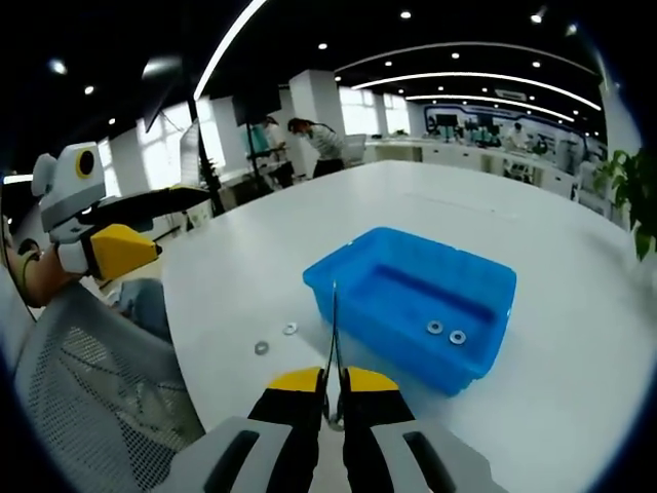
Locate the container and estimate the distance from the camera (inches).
(395,327), 5.3 inches
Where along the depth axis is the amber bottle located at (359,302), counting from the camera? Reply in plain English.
I can't tell, because I don't see any amber bottle.
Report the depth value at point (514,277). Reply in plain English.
That's 5.5 inches.
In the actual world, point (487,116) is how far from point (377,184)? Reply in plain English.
Straight line: 216.6 inches.
